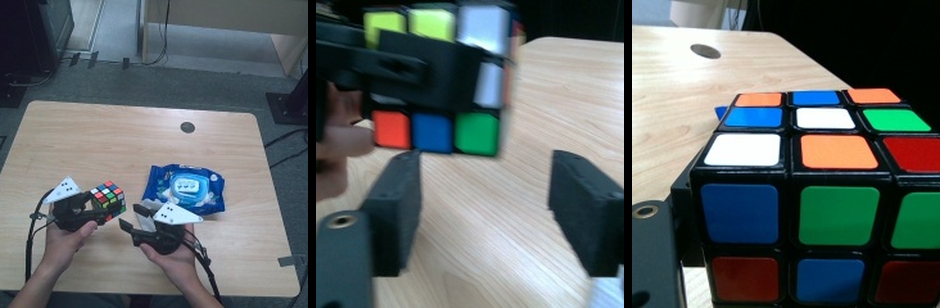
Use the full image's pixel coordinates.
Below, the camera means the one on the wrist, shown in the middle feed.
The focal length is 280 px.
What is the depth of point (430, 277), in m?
0.201
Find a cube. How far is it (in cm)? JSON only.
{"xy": [448, 128], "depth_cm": 8.5}
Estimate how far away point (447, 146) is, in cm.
8.7
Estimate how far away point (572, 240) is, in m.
0.103
